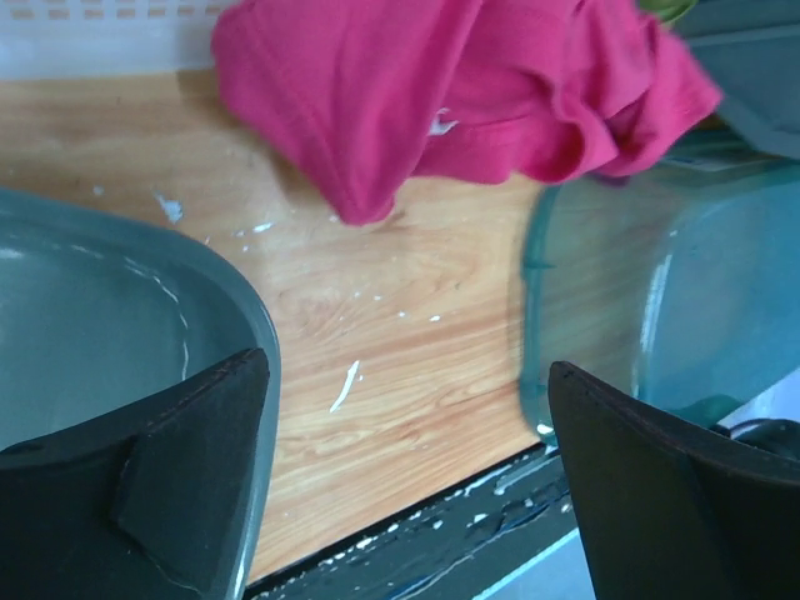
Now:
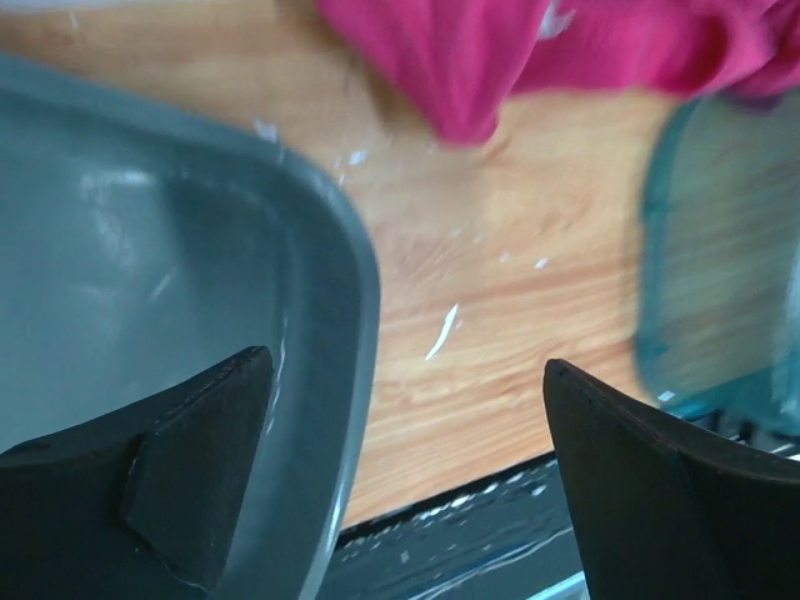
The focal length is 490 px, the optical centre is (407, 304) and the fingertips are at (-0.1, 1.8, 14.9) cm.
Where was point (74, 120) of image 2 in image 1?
out of view
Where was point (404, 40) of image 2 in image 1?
[307, 134]
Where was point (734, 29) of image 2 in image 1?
[588, 131]
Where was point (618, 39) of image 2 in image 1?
[495, 141]
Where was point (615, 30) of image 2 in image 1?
[492, 135]
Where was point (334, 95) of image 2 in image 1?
[239, 168]
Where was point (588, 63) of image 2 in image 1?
[470, 159]
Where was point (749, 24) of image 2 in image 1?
[600, 127]
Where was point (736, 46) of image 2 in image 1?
[591, 144]
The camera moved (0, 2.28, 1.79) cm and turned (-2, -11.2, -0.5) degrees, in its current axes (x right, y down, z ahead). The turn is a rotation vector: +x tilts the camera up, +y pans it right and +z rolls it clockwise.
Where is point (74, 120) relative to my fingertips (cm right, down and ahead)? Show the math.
In image 1: out of view, so can't triangulate
Depth by eye ~ 17.9 cm
Right of the camera ~ -12.4 cm
Down from the camera ~ -6.8 cm
From the fingertips = (right, down, depth) - fingertips = (-12.4, -6.8, 17.9) - (-0.1, 1.8, 14.9) = (-12.3, -8.6, 3.0) cm
Is that point where the fingertips would close? no
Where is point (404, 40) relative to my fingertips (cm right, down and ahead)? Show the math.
In image 1: (307, 134)
Lens distortion: small
Corrected for the turn = (307, 134) rotated by (2, 11.2, 0.5) degrees = (405, 118)
Shift in y = 118 - 40 = 78 px
Pixels from centre = 118 - 304 = -186 px
Depth = (focal length * move down - pixels from centre * move ahead) / shift = (490 * 2.28 - (-186) * 1.79) / 78 = (1117.2 - (-332.94)) / 78 = 1450.14 / 78 = 18.6 cm
Right of the camera = (x - centre x) * depth / focal length = (404 - 407) * 18.6 / 490 = -0.1 cm
Down from the camera = (y - centre y) * depth / focal length = (40 - 304) * 18.6 / 490 = -10.0 cm
From the fingertips = (right, down, depth) - fingertips = (-0.1, -10.0, 18.6) - (-0.1, 1.8, 14.9) = (0.0, -11.8, 3.7) cm
Is that point where the fingertips would close? no
